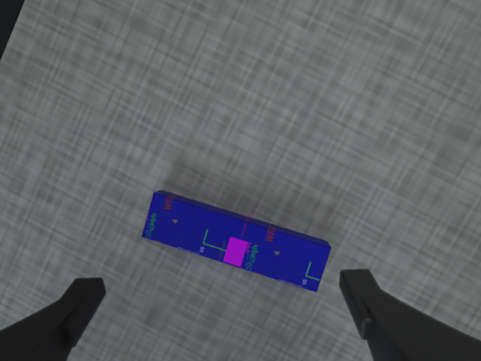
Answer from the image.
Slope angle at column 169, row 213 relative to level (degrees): 0
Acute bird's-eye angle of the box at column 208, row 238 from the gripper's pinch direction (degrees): 19
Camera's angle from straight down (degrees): 6
